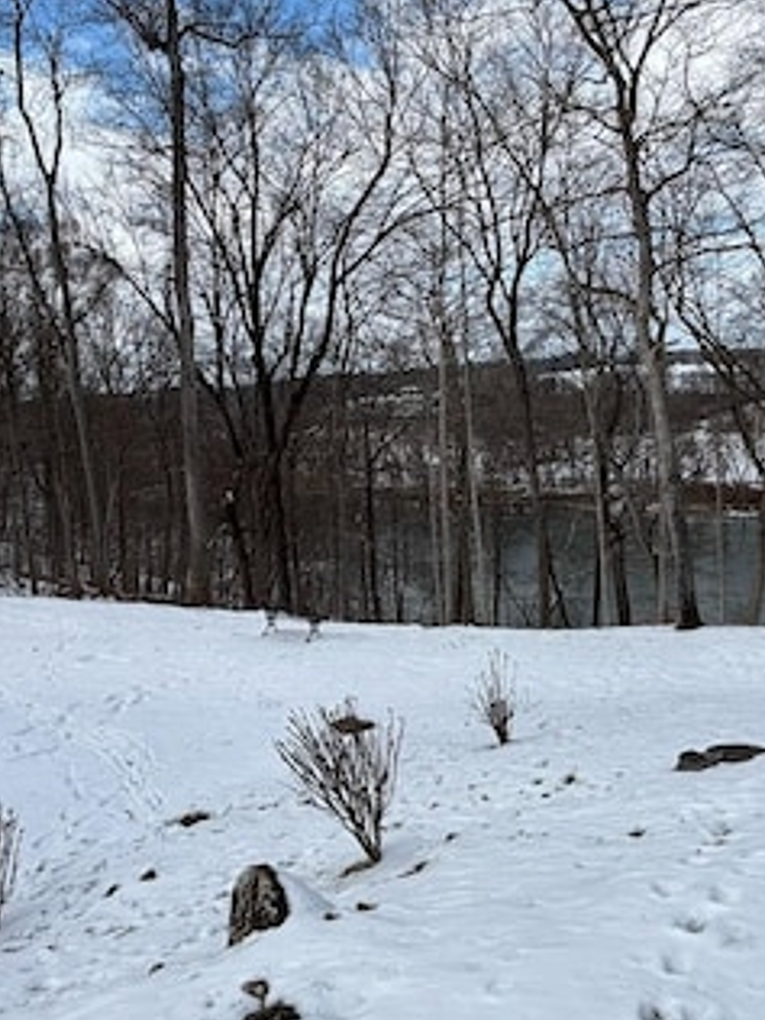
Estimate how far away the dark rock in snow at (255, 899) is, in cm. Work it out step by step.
Opposite edges: (271, 865), (229, 945)
Real size ≈ 34.0 cm
Apparent size = √((271 − 229)² + (945 − 865)²) = 90 px
Focal length ≈ 850 px
Depth = focal length × real size / apparent size = 850 × 34.0 / 90 = 321.1 cm
